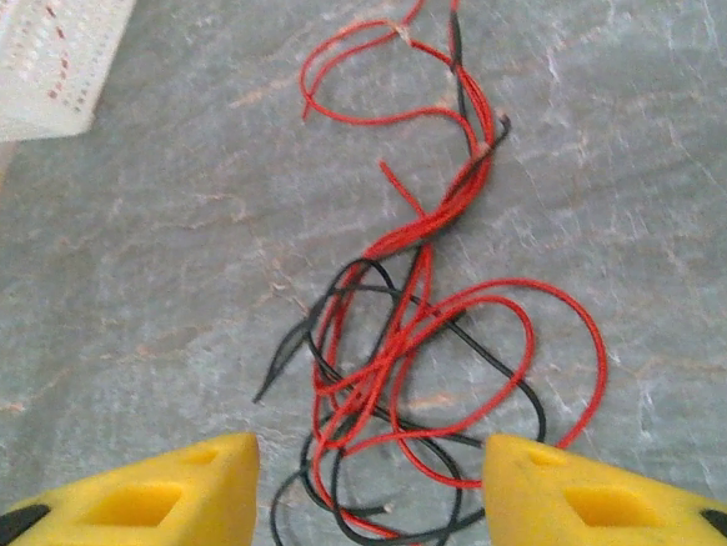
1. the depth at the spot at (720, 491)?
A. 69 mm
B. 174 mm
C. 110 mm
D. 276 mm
B.
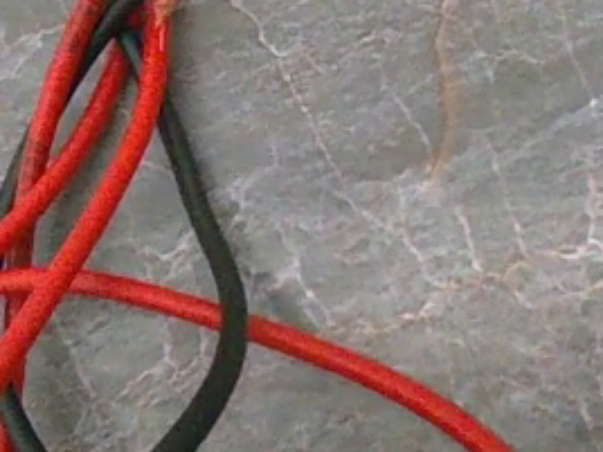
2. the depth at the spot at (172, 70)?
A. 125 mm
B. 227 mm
A.
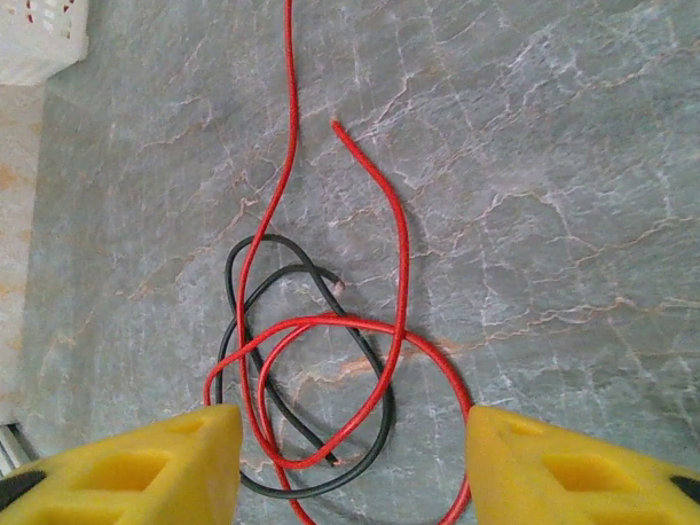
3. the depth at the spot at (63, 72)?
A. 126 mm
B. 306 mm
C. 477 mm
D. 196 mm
C.
